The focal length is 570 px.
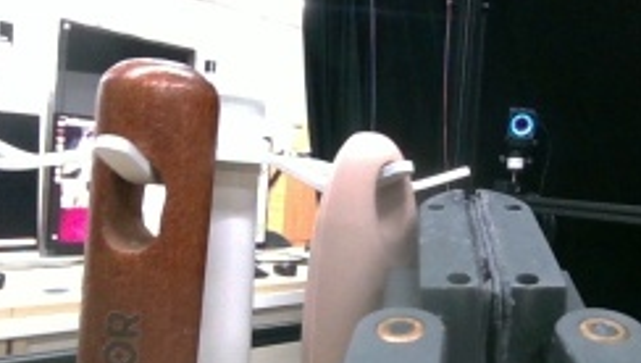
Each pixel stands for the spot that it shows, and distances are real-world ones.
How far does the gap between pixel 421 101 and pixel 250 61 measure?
3.523 metres

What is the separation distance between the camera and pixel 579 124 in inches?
49.73

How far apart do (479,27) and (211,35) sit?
3.522 m

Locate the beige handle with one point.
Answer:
(358, 230)

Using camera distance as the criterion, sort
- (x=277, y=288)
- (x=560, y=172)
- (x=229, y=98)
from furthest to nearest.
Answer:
(x=277, y=288) → (x=560, y=172) → (x=229, y=98)

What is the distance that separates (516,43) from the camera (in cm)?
139.6

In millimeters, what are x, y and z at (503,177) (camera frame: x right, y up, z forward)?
(465, 11, 1400)

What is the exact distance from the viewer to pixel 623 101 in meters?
1.168

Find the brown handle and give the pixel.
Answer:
(140,282)

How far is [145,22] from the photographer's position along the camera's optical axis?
432.2cm

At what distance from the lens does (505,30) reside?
4.597 ft

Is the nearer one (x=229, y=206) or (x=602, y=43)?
(x=229, y=206)

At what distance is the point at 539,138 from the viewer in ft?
4.431

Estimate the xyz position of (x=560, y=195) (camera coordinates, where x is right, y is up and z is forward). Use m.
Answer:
(0.581, -0.034, 1.306)

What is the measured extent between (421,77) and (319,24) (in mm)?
567

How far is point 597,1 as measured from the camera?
121.3cm

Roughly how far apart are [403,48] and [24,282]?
1.043 m

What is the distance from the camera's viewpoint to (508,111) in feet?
4.563

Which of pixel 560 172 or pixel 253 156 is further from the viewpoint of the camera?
pixel 560 172
